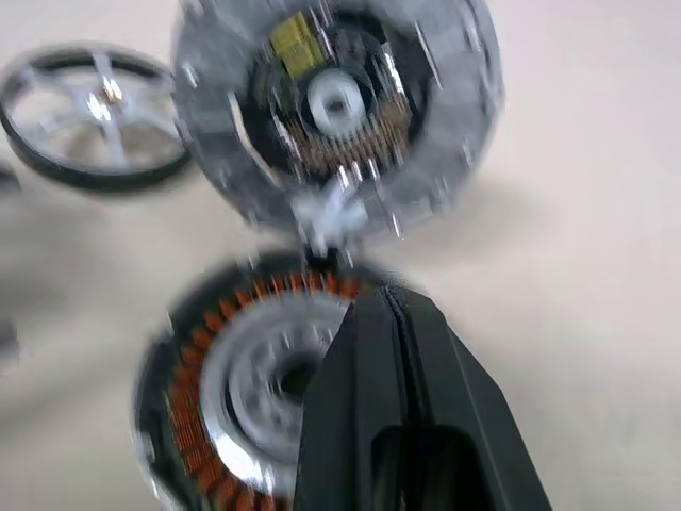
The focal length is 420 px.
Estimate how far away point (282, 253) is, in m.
0.152
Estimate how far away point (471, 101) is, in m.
0.124
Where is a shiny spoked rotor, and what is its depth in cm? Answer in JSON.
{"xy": [88, 112], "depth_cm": 19.6}
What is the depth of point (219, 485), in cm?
11.3
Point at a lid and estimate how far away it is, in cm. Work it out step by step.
Location: (336, 117)
Edges: (180, 126), (492, 126)
Size in pixels = 492 − 180 = 312 px
True size ≈ 9.5 cm
Distance = focal length × true size / size in pixels = 420 × 9.5 / 312 = 12.8 cm
